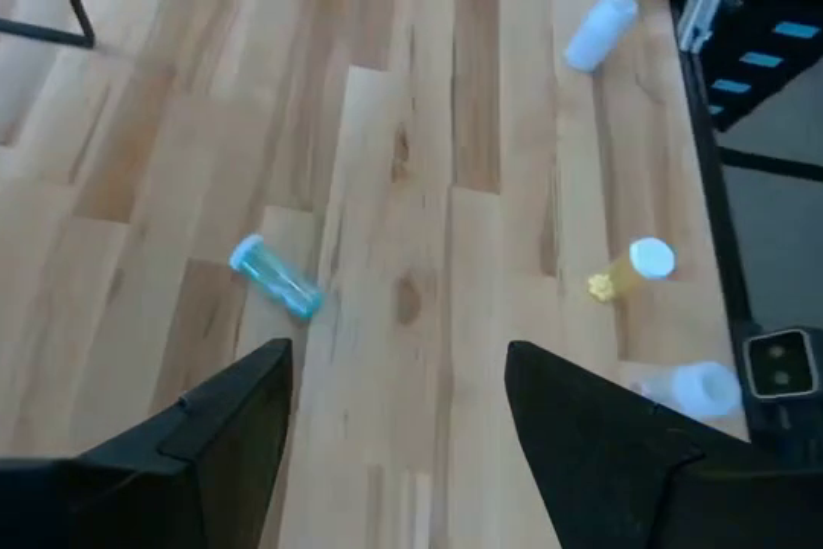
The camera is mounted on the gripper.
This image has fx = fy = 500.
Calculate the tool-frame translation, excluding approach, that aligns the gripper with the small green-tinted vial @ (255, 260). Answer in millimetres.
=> left: 82 mm, down: 43 mm
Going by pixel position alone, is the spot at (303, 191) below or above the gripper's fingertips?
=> above
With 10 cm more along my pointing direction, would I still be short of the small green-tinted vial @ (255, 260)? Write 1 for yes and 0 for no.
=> 1
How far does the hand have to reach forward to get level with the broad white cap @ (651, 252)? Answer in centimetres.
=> 20.7 cm
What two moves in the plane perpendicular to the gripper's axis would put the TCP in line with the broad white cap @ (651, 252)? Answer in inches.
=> right: 6.9 in, down: 1.4 in
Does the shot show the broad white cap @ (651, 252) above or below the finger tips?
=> above
